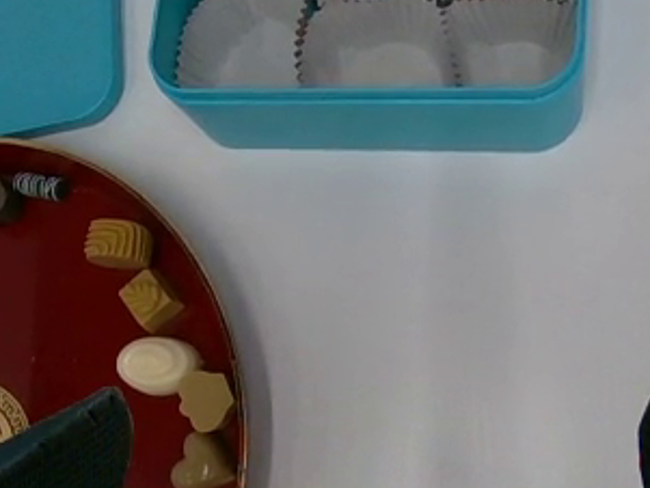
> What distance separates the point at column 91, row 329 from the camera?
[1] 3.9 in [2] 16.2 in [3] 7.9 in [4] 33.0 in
2
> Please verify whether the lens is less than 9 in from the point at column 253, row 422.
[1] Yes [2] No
2
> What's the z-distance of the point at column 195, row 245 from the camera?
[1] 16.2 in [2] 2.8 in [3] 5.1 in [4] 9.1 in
1
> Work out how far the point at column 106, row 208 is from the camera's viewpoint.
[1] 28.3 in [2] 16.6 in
2
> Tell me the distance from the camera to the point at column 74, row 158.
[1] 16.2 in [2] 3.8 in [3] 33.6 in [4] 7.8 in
1
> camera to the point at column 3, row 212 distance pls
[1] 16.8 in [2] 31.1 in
1
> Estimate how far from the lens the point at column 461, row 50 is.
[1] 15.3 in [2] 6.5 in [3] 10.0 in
1
